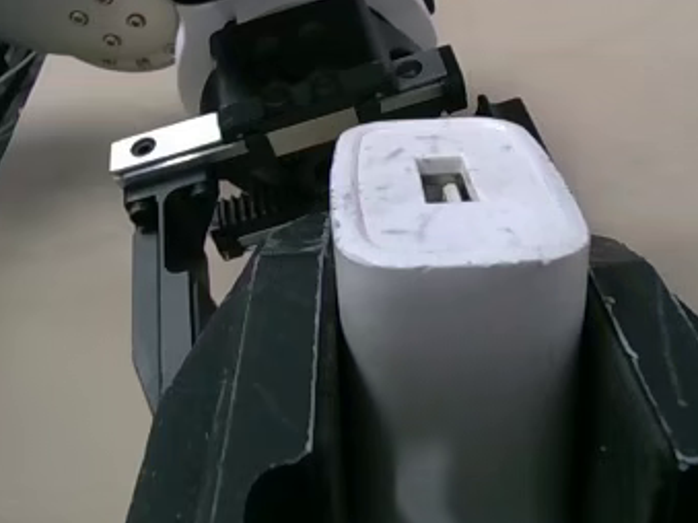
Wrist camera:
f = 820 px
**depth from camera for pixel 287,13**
roughly 6.7 inches

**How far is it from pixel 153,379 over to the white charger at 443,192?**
roughly 2.9 inches

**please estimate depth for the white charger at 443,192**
roughly 3.1 inches

